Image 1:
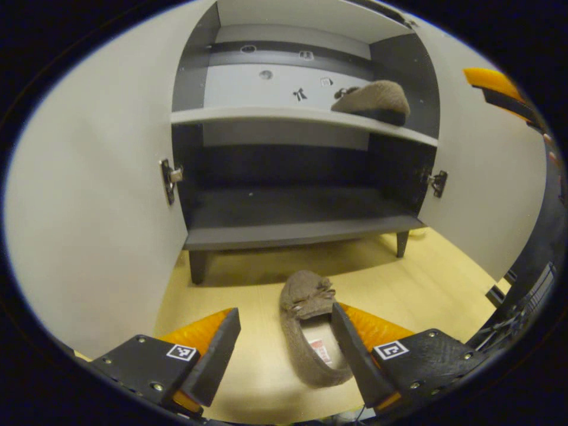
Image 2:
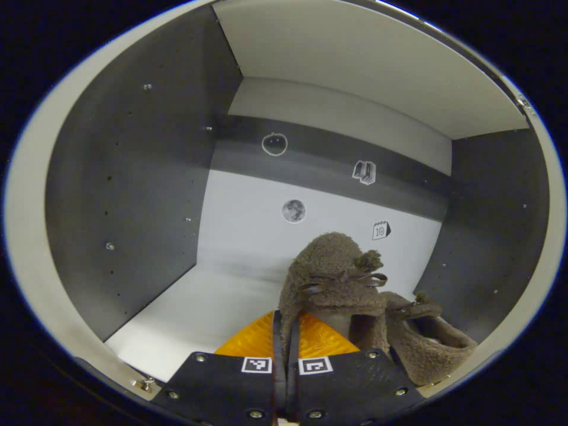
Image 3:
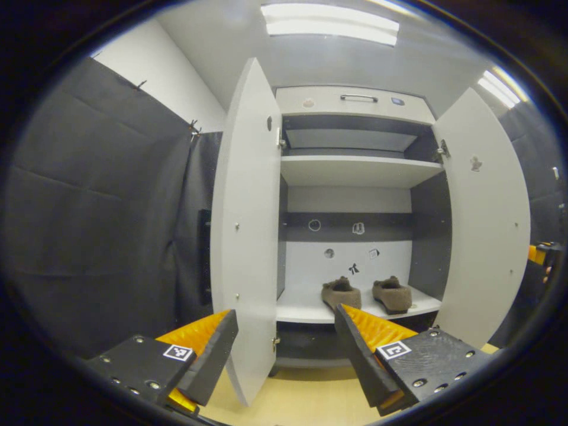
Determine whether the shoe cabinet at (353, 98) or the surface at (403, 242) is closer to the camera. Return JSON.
{"answer": "shoe cabinet at (353, 98)"}
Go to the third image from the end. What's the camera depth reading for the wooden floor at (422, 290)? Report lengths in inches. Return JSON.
{"answer_in": 12.6}
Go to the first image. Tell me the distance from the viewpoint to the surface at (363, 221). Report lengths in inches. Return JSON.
{"answer_in": 12.9}
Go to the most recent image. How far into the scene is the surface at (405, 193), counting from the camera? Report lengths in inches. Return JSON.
{"answer_in": 24.3}
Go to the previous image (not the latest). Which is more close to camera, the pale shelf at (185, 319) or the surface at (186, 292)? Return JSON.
{"answer": "pale shelf at (185, 319)"}
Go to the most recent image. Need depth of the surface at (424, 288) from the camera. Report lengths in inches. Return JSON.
{"answer_in": 18.3}
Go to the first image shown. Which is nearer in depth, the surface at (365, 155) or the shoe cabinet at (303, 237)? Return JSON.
{"answer": "shoe cabinet at (303, 237)"}
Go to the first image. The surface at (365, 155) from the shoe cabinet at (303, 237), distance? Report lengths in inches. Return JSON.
{"answer_in": 17.7}
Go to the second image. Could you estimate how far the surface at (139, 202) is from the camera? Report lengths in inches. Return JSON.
{"answer_in": 5.8}
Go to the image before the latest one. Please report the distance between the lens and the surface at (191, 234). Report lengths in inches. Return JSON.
{"answer_in": 11.0}
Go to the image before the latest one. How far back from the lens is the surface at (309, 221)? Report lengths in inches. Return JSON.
{"answer_in": 11.9}
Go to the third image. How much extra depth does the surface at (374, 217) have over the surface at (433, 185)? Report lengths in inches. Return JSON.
{"answer_in": 6.3}
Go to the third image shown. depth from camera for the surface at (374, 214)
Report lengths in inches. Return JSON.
{"answer_in": 24.8}
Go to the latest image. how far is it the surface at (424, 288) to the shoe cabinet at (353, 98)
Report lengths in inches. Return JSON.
{"answer_in": 28.8}
